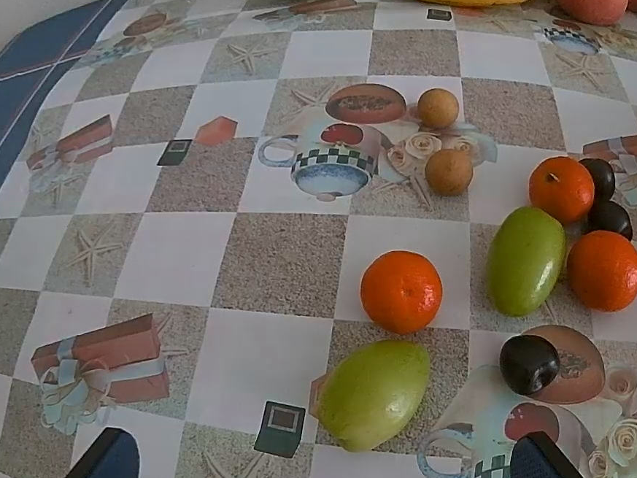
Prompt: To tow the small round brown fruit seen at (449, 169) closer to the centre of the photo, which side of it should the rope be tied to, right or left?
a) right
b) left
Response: b) left

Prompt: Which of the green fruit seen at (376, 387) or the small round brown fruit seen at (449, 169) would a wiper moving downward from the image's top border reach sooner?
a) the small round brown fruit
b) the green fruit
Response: a) the small round brown fruit

